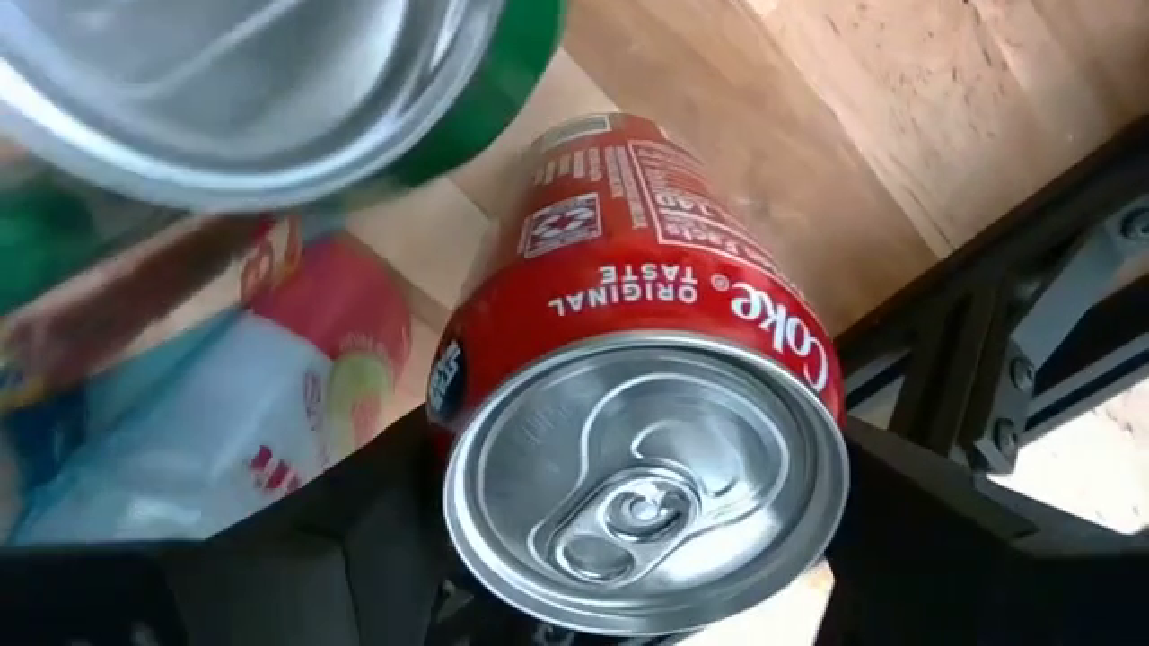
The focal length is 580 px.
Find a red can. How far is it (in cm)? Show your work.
Position in the image: (641, 456)
Edges: (427, 404), (832, 345)
Size in pixels = √((832 − 427)² + (404 − 345)²) = 409 px
True size ≈ 5.7 cm
Depth = focal length × true size / size in pixels = 580 × 5.7 / 409 = 8.1 cm
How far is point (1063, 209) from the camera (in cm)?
17.7
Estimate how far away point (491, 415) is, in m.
0.07
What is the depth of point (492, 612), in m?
0.27
